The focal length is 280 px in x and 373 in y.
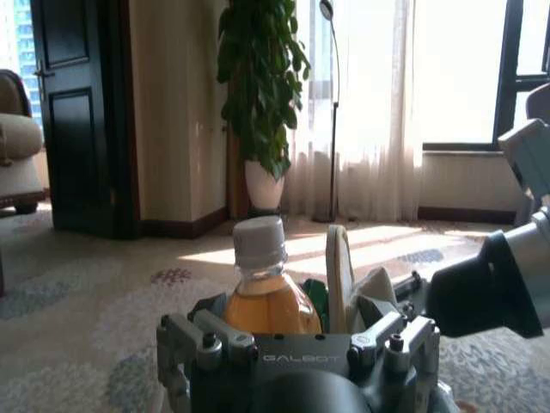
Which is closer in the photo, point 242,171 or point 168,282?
point 168,282

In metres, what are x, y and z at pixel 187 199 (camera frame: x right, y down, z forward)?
(-0.646, -0.046, 1.981)

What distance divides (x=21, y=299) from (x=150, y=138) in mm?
1061

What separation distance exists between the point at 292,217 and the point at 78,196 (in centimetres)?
171.3

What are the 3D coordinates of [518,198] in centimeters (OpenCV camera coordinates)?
(200.8, -5.8, 231.9)

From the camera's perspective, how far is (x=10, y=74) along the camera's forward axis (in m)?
2.54

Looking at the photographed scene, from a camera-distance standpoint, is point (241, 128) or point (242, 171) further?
point (242, 171)

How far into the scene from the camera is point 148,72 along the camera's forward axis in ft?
6.33

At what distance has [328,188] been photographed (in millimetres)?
2653

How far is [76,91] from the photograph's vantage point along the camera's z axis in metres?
1.98

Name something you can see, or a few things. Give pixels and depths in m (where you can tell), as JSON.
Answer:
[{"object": "beige-white slipper", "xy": [339, 272]}, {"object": "potted plant", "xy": [262, 85], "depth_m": 1.941}, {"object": "white cap", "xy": [259, 241]}]

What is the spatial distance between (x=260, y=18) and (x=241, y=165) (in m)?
0.88

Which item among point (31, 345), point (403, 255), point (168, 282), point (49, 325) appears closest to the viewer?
point (31, 345)

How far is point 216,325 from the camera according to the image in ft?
0.47

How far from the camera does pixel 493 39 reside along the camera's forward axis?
247.9 cm

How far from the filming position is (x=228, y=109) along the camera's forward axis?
2.14m

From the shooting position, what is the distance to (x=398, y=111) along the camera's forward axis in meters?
2.45

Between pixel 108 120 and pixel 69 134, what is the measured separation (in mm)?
418
